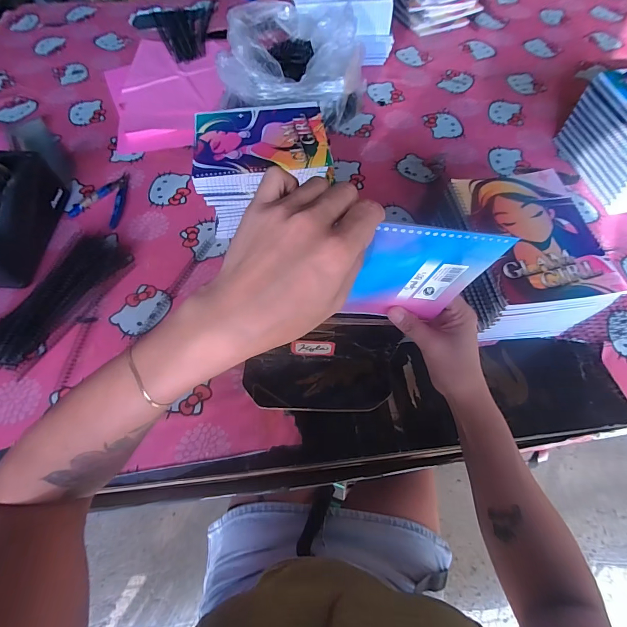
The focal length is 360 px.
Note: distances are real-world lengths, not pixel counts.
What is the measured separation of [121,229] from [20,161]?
170mm

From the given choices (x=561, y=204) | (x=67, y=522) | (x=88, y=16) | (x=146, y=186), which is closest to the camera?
(x=67, y=522)

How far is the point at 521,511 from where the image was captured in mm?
350

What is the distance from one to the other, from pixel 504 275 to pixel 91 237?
2.018 ft

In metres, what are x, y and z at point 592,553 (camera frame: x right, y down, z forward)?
(0.925, 0.794, 1.198)

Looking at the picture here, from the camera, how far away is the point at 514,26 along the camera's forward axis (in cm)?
94.5

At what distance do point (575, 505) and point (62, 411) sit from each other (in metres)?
1.615

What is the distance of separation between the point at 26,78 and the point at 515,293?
111.9 centimetres

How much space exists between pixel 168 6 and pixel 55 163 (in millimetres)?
626

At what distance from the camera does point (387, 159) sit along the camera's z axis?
0.695m

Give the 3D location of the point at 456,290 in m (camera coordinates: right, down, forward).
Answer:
(0.137, -0.022, 0.344)

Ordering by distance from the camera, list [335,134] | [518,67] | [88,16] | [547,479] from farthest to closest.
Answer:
[547,479], [88,16], [518,67], [335,134]

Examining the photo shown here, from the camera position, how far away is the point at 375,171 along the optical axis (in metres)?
0.678

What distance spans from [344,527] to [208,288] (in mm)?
484

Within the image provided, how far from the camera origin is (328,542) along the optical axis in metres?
0.527

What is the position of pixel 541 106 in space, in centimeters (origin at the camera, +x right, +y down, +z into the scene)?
(49.2, -44.6, 77.9)

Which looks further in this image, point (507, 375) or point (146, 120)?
point (146, 120)

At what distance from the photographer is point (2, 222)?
20.40 inches

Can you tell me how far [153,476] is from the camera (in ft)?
1.400

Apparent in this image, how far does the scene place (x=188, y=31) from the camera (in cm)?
90.0

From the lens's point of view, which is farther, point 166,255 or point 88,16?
point 88,16

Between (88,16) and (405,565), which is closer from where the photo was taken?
(405,565)

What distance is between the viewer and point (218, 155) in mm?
528
